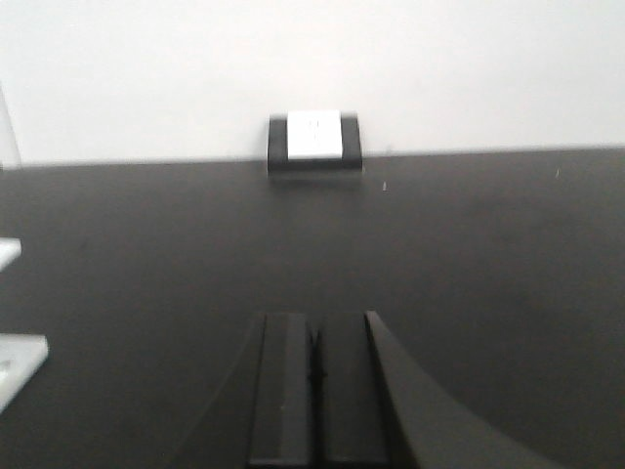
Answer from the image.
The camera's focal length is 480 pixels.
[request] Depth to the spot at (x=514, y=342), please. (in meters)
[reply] 0.357 meters
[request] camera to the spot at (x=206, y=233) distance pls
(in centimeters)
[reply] 53.6 centimeters
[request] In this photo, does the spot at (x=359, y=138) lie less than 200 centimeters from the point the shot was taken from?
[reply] yep
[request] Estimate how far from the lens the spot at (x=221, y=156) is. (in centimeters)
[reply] 81.9 centimeters
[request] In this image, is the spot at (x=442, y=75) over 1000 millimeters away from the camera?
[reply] nope
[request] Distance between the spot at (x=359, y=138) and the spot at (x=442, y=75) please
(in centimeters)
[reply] 17.4 centimeters
